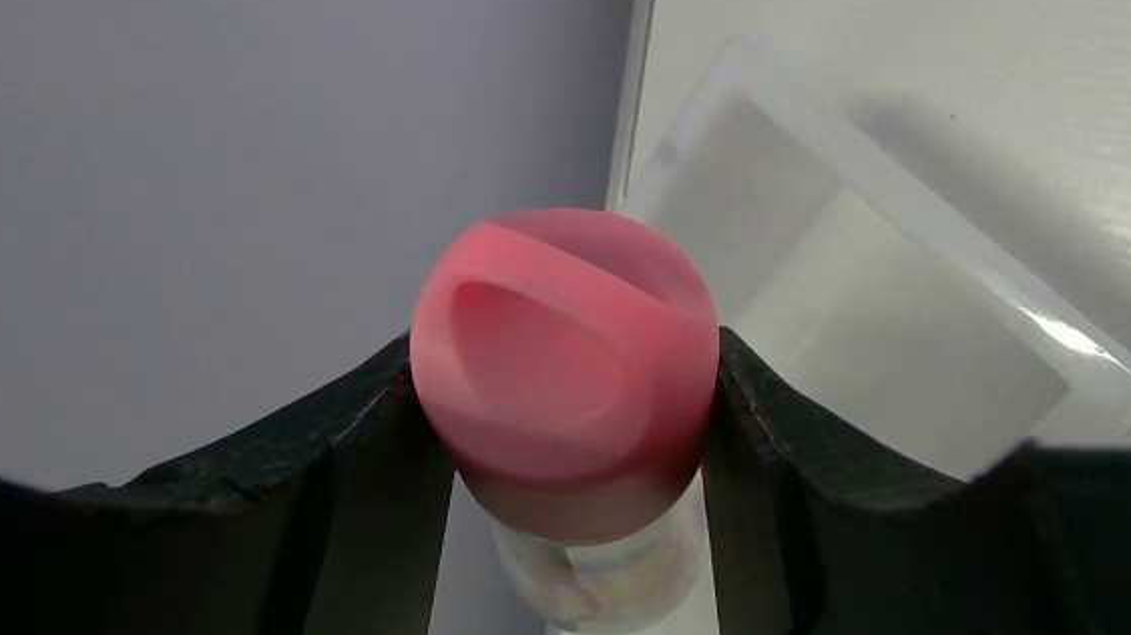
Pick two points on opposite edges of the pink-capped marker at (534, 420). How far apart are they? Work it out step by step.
True size ≈ 3.9 cm
Edges: (430, 420), (706, 420)
Size in pixels = 706 - 430 = 276 px
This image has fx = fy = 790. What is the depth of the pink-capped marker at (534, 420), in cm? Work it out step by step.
Depth = focal length * true size / size in pixels = 790 * 3.9 / 276 = 11.2 cm
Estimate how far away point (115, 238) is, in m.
0.242
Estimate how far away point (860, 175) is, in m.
0.172
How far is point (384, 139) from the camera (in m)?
0.298
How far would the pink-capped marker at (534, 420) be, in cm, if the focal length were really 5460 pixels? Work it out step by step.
Depth = focal length * true size / size in pixels = 5460 * 3.9 / 276 = 77.2 cm
